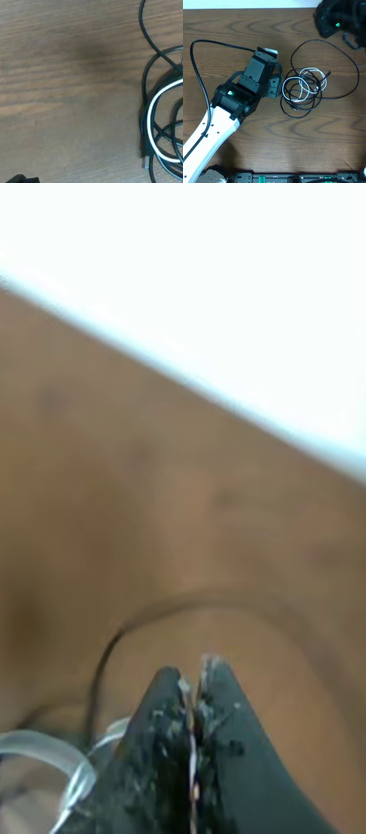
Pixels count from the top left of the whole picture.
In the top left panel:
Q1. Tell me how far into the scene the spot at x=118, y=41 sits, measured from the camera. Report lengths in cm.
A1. 34.8cm, roughly.

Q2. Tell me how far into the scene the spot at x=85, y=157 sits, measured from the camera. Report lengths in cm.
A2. 31.3cm, roughly.

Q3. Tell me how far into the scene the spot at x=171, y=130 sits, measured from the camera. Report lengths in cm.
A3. 30.3cm, roughly.

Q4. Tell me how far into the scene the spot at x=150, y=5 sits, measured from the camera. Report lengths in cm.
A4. 35.8cm, roughly.

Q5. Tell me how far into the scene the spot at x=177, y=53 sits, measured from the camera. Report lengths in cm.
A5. 33.6cm, roughly.

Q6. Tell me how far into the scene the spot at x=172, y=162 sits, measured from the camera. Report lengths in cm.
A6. 29.8cm, roughly.

